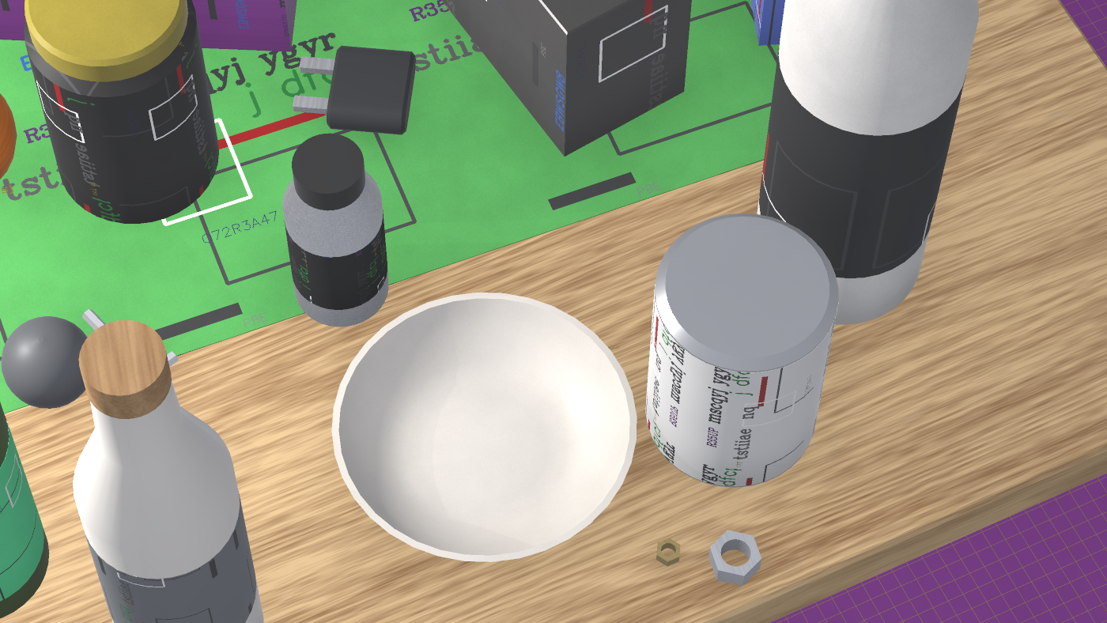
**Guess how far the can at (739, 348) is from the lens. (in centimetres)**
The can at (739, 348) sits about 111 centimetres away.

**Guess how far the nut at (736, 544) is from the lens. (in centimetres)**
The nut at (736, 544) sits about 118 centimetres away.

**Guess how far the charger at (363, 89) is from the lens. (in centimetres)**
The charger at (363, 89) sits about 128 centimetres away.

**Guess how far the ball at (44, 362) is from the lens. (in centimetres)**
The ball at (44, 362) sits about 118 centimetres away.

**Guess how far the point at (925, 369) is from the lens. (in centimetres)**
The point at (925, 369) sits about 123 centimetres away.

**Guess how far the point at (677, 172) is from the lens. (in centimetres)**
The point at (677, 172) sits about 128 centimetres away.

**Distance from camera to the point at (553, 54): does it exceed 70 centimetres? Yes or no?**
Yes.

